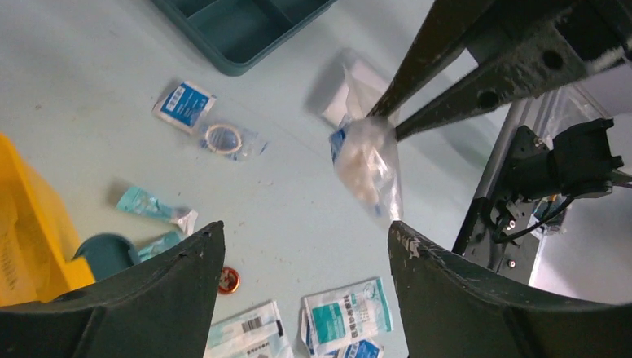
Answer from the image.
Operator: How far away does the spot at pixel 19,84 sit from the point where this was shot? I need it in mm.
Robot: About 309 millimeters.
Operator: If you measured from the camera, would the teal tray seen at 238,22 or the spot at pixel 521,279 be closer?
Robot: The teal tray seen at 238,22.
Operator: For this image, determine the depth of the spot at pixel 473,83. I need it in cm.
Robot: About 14.7 centimeters.
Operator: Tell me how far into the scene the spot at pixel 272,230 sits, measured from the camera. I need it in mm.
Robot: About 370 millimeters.
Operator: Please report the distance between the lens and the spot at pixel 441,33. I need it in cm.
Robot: About 14.7 centimeters.
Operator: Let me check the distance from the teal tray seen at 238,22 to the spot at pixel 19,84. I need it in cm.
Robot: About 22.7 centimeters.
